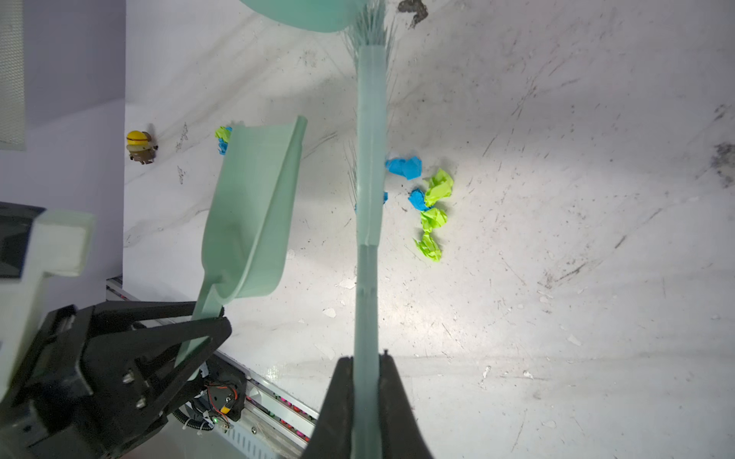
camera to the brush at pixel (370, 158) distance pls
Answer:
Estimated at 88 mm.
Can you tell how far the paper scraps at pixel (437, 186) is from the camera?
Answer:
Estimated at 237 mm.
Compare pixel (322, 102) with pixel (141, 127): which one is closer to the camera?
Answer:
It looks like pixel (322, 102) is nearer.
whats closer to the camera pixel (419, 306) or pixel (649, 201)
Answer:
Going with pixel (649, 201).
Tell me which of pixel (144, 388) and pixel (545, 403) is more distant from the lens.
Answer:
Pixel (545, 403) is the farther one.
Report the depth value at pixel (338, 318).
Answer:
About 303 mm.
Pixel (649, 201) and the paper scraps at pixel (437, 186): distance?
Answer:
Approximately 148 mm.
